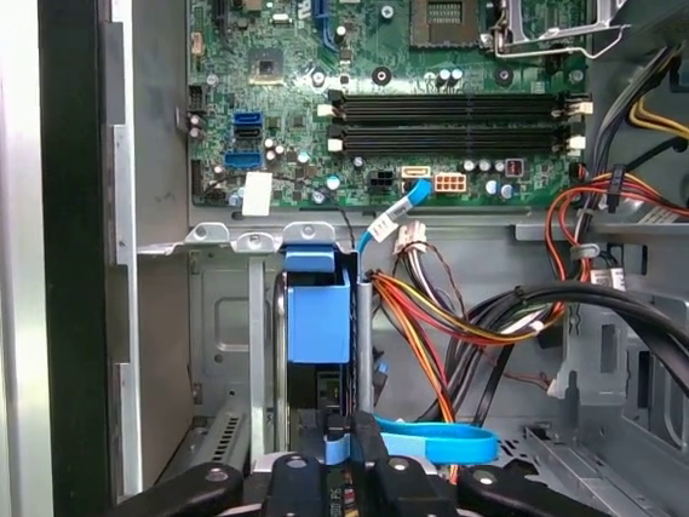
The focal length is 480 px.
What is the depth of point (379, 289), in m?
0.273
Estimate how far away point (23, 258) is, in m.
0.330
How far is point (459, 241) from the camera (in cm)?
31.2
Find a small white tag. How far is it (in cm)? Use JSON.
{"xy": [257, 200], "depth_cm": 24.3}
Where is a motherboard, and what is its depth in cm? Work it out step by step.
Position in the image: (348, 78)
Opposite edges: (189, 80), (585, 80)
Span in pixels = 585 - 189 = 396 px
Physical span ≈ 24.7 cm
Depth = focal length · physical span / span in pixels = 480 · 24.7 / 396 = 29.9 cm
